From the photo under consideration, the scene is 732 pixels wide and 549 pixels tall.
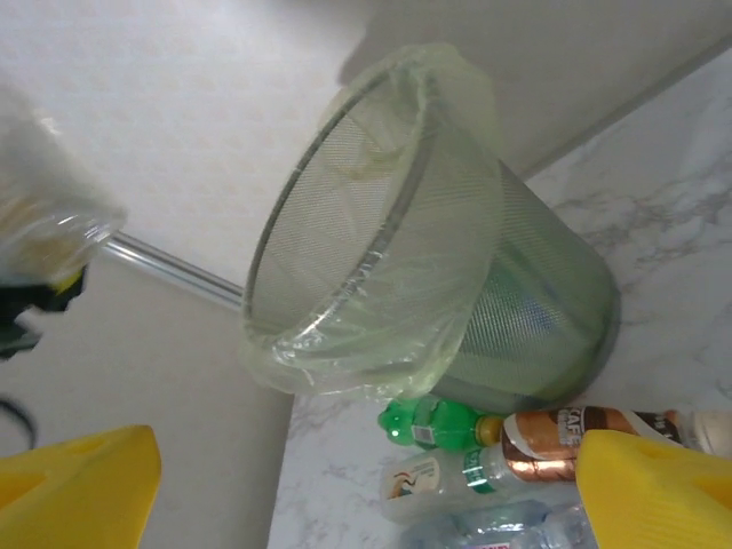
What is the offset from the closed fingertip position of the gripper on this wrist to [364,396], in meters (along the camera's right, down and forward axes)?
(-0.002, 0.056, 0.258)

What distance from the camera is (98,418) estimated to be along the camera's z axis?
737mm

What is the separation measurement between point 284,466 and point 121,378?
32.7cm

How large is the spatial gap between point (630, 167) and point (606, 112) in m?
0.112

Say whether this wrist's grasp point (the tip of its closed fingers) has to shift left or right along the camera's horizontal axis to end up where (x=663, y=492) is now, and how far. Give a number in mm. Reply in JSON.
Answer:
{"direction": "right", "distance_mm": 45}

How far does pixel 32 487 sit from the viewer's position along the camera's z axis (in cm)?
6.8

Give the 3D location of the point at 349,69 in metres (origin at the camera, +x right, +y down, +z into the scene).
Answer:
(-0.020, -0.253, 0.542)

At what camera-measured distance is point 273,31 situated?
0.512m

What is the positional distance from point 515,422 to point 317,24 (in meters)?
0.465

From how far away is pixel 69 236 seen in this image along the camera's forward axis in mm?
240

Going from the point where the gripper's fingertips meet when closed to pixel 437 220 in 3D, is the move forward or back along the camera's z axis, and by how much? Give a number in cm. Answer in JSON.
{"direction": "forward", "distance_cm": 18.9}

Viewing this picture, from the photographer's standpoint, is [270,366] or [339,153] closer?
[270,366]

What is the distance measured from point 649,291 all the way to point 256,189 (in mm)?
558

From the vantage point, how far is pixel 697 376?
35.3 centimetres

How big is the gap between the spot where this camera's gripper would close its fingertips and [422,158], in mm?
212

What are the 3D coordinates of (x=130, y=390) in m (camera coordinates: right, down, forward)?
(-0.413, 0.197, 0.786)

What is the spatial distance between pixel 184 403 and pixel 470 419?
0.586 meters

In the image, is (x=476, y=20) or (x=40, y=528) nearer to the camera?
(x=40, y=528)

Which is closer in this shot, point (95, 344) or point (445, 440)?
point (445, 440)

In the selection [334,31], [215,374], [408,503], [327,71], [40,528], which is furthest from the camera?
[215,374]

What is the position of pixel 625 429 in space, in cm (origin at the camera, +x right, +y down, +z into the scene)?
(19.6, 11.4, 33.7)

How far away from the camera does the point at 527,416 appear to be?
0.394 m

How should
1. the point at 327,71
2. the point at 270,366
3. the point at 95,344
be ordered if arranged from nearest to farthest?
the point at 270,366 < the point at 327,71 < the point at 95,344

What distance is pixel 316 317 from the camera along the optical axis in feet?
0.948

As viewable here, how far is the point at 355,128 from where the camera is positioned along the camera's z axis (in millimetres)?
461

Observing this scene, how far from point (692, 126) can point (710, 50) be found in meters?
0.107

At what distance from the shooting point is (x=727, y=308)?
0.356m
